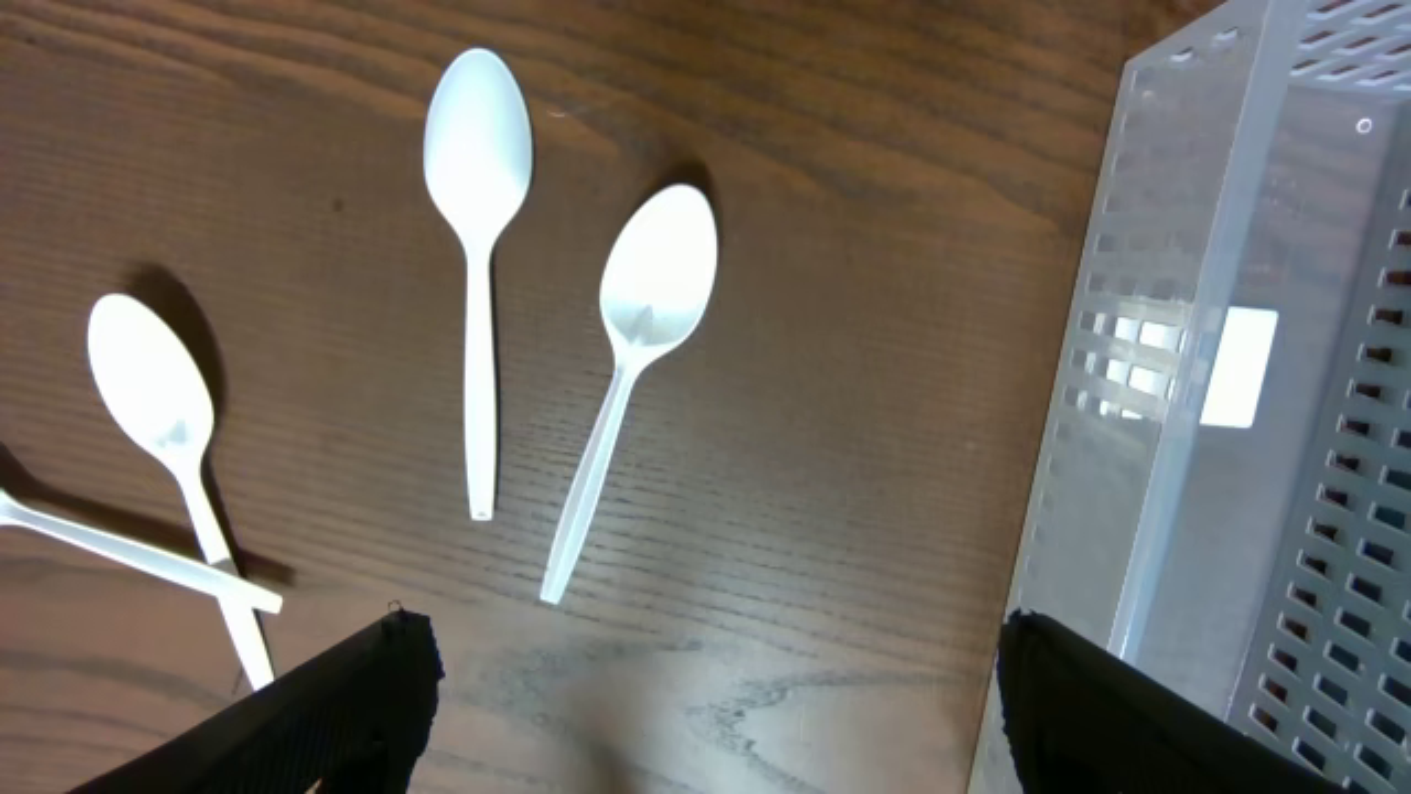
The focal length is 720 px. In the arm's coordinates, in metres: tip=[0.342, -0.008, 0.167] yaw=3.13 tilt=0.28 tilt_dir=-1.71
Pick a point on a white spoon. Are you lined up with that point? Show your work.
White spoon: pixel (155, 393)
Going straight down, the gripper lands at: (691, 402)
Gap right in the image ≈ -0.193 m
Gap up in the image ≈ 0.005 m
Image right, in the arm's axes = (cos(yaw), sin(yaw)) = (cos(3.13), sin(3.13)) = (-1.000, 0.012)
Image up, in the arm's axes = (-sin(yaw), cos(yaw)) = (-0.012, -1.000)
Move = gap right · image right + gap up · image up = -0.193 · (-1.000, 0.012) + 0.005 · (-0.012, -1.000) = (0.193, -0.007) m
Goal = tip + move = (0.342, -0.008) + (0.193, -0.007) = (0.535, -0.015) m
Length of the move = √(0.193² + (-0.007)²) = 0.193 m
Lined up (within 0.02 m)? 0.193 ≥ 0.02, so no
